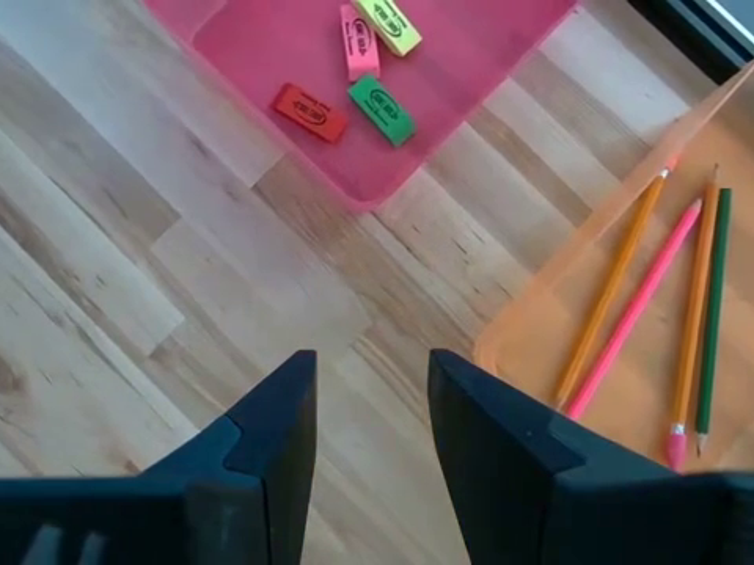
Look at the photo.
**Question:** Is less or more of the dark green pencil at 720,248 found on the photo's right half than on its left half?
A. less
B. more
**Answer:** B. more

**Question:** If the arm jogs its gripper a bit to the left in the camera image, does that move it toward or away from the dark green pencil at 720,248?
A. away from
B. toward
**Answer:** A. away from

